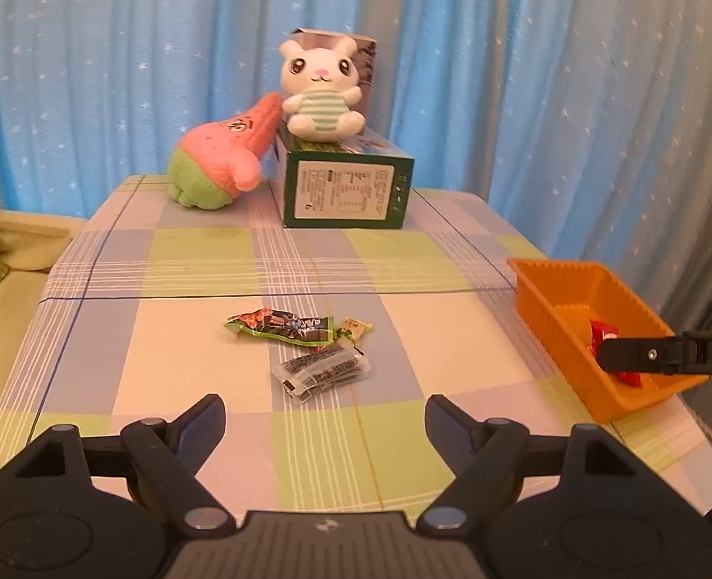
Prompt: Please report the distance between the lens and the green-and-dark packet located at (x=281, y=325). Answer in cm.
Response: It's 40.4cm away.

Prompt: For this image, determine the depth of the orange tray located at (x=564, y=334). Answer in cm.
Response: Roughly 41.6cm from the viewpoint.

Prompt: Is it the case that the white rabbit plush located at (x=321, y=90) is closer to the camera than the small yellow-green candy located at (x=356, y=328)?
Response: No

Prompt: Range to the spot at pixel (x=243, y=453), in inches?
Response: Its depth is about 11.8in.

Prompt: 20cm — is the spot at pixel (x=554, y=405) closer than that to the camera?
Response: No

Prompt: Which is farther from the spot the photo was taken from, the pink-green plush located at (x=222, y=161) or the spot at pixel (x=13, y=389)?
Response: Farther: the pink-green plush located at (x=222, y=161)

